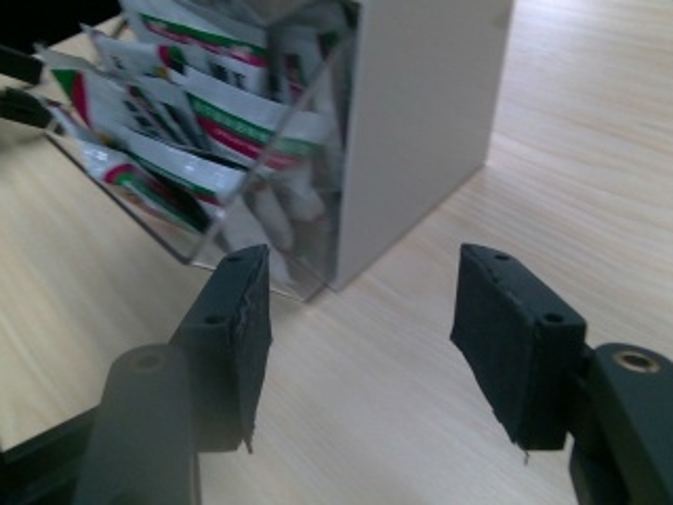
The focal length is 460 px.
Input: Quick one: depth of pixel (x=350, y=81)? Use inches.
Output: 6.4 inches
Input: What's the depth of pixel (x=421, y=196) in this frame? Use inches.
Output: 9.4 inches
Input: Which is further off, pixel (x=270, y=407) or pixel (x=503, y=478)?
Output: pixel (x=270, y=407)
